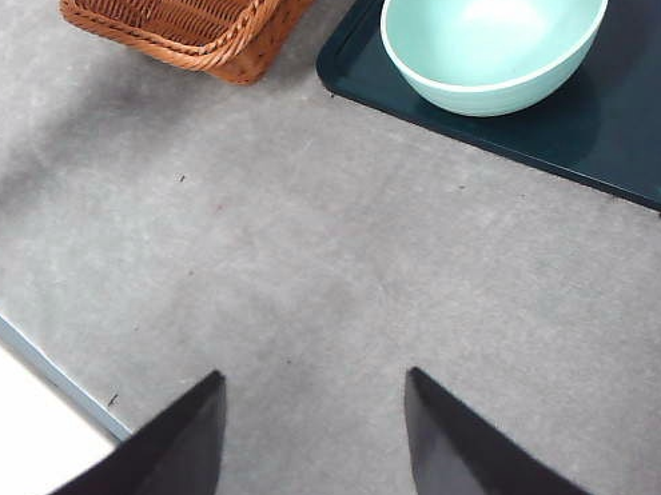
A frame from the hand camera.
Question: Report fingertip-to-tray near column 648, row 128 range. Report lengths in cm.
Answer: 28.9 cm.

Question: If you want to line up with the basket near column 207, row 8, is it a left or a right move?
Answer: Left.

Question: what's the forward distance to the basket from the fingertips along the gripper's axis
Report lengths in cm.
Answer: 42.1 cm.

